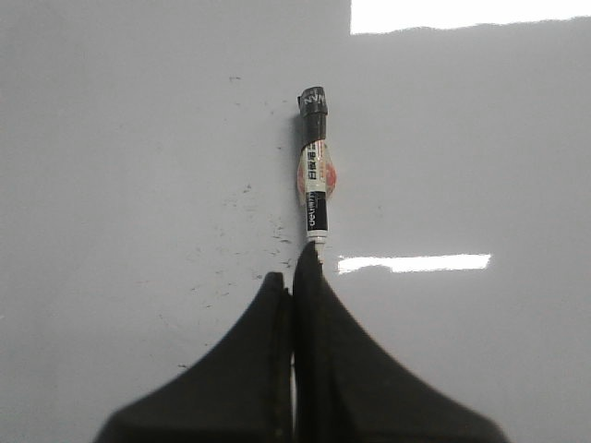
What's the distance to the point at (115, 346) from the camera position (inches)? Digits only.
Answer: 12.8
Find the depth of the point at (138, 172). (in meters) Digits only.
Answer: 0.350
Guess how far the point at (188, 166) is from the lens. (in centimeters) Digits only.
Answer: 35.0
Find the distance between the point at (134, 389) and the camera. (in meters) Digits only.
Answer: 0.318
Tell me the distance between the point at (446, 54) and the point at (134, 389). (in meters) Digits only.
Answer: 0.342
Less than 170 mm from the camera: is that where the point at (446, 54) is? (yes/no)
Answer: No
